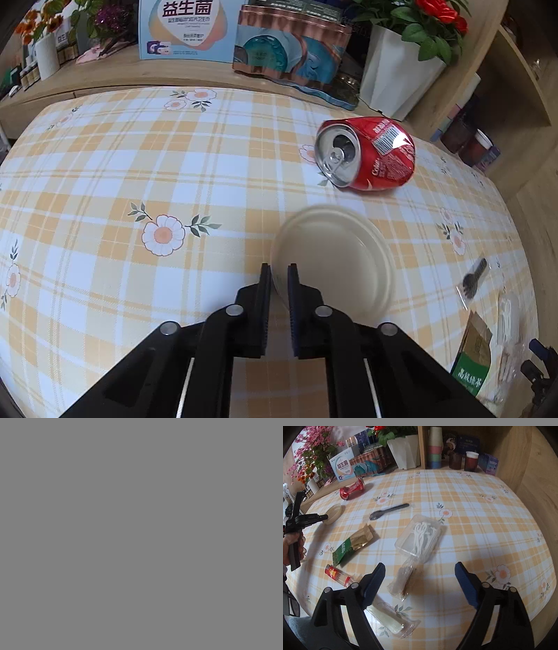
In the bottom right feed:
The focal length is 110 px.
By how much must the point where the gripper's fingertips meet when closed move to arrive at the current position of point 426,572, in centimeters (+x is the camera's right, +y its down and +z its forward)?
(0.8, 2.0, 3.3)

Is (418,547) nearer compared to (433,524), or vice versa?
(418,547)

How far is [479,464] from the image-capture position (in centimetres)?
48.9

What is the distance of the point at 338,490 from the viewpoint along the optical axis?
40.4 centimetres

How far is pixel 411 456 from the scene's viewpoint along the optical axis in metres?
0.408

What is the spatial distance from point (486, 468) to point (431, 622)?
2.249 ft

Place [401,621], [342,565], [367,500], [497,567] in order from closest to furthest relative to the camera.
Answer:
[401,621] → [497,567] → [342,565] → [367,500]

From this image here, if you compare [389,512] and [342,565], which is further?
[389,512]

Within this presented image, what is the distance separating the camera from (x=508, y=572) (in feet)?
0.463

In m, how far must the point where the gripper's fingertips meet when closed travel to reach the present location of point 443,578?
0.052

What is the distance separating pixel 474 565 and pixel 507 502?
0.277m

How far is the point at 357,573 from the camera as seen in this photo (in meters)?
0.163

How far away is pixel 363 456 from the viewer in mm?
380

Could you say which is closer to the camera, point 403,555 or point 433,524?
point 403,555

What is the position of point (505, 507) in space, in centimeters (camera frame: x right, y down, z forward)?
(26.5, -9.1, 24.2)

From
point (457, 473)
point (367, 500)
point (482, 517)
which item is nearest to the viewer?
point (482, 517)

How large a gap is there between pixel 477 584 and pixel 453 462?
1.845 feet

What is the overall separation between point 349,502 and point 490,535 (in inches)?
17.30

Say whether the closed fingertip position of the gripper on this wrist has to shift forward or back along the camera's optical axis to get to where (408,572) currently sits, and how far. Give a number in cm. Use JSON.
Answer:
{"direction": "forward", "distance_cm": 3.4}

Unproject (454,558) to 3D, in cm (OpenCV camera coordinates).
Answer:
(5.8, 3.7, 17.1)

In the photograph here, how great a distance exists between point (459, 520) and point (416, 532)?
97mm

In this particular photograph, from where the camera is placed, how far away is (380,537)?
0.206 metres

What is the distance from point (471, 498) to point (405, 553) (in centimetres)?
23.2

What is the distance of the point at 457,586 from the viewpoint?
14.4 centimetres

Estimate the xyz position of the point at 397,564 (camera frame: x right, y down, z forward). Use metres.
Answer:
(-0.039, 0.047, 0.173)

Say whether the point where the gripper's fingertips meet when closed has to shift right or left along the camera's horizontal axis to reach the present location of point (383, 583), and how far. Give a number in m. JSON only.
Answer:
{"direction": "left", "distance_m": 0.062}

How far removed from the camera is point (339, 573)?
6.12 inches
